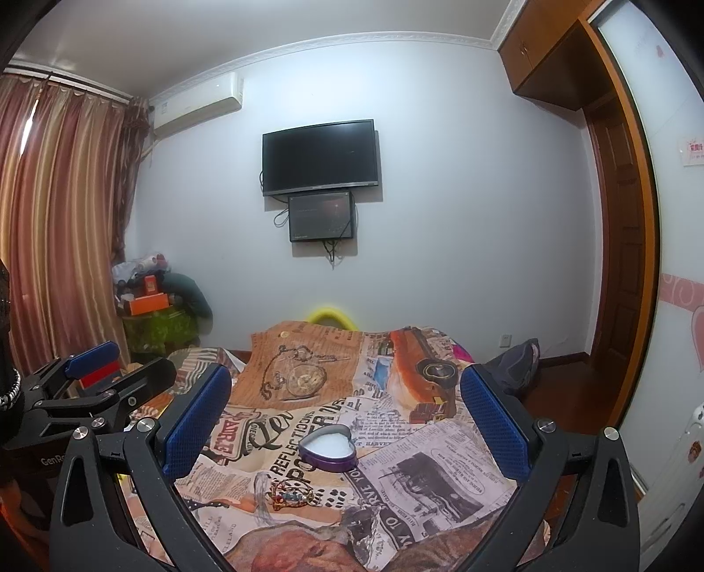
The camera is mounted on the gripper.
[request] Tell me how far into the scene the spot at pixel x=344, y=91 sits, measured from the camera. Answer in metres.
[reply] Around 1.475 m.
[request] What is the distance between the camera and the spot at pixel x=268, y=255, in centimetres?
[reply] Around 174.4 cm.
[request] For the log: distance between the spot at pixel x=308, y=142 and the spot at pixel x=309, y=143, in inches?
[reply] Around 0.3 in.
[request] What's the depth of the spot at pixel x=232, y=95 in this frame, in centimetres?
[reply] Around 144.8 cm.
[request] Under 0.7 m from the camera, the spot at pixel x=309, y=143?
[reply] No.
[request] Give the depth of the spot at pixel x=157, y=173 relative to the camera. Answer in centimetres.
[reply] Around 175.2 cm.
